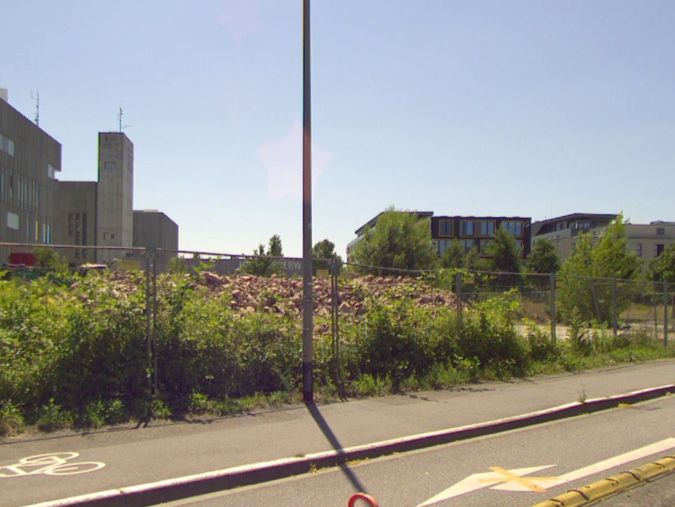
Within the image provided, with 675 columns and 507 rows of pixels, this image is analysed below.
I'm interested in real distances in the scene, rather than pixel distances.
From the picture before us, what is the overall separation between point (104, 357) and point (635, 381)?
1015 cm

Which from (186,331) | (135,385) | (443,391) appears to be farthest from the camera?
(443,391)

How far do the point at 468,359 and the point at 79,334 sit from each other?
745 cm

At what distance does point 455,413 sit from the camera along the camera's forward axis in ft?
30.9

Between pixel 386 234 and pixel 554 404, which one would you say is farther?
pixel 386 234

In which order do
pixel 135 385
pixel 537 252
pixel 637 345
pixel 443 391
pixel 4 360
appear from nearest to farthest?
pixel 4 360
pixel 135 385
pixel 443 391
pixel 637 345
pixel 537 252

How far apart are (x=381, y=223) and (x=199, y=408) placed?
51.8 m

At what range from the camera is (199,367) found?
911 cm

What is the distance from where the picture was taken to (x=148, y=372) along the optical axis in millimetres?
8491

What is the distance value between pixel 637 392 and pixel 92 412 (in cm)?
911

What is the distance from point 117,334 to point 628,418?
703 centimetres

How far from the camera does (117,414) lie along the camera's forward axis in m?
7.60

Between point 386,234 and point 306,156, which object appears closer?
point 306,156

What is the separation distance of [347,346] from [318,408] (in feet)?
9.11

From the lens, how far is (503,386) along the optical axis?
12112mm

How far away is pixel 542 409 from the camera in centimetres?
1013

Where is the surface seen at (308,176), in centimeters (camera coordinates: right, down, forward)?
(-42, -104, 998)

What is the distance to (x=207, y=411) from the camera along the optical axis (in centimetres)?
843

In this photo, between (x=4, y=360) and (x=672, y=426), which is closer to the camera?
(x=4, y=360)

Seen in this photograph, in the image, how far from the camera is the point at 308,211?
9974 mm

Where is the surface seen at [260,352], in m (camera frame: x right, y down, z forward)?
(-1.11, 1.37, 9.99)

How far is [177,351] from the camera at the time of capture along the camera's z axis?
8.70 m

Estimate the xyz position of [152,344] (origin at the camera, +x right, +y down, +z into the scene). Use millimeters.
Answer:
(-2338, 1109, 8603)
